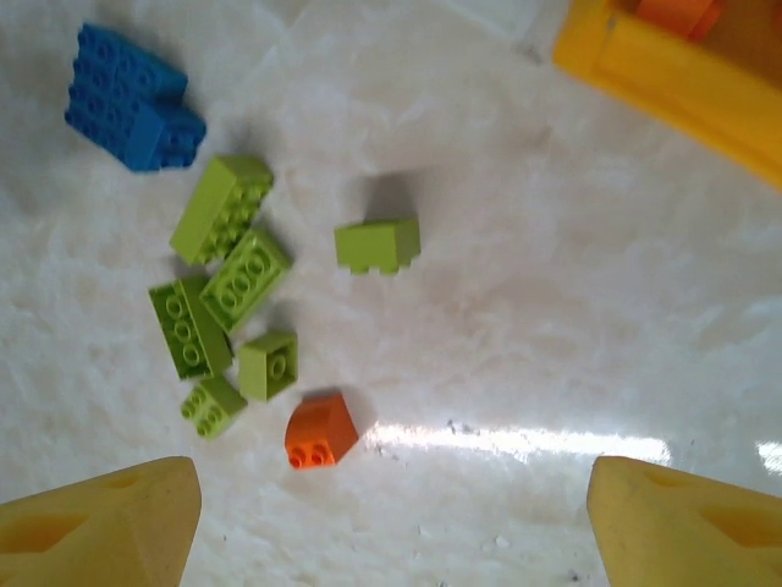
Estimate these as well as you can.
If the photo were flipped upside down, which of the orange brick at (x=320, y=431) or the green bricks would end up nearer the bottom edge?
The green bricks

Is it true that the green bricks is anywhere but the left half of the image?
No

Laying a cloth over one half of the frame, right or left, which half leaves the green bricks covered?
Left

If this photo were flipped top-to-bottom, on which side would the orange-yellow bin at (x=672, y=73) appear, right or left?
Right

